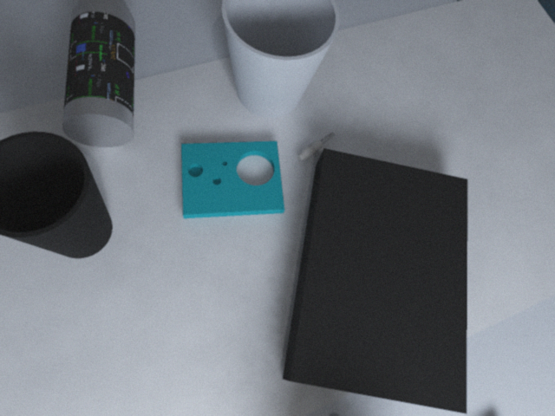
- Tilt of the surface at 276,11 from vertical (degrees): 8 degrees
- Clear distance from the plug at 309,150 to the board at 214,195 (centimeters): 2 cm
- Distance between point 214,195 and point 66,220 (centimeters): 13 cm
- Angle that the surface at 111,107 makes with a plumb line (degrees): 55 degrees
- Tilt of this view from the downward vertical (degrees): 21 degrees
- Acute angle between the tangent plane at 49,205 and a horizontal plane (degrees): 84 degrees
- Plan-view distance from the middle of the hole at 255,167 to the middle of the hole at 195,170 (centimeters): 5 cm
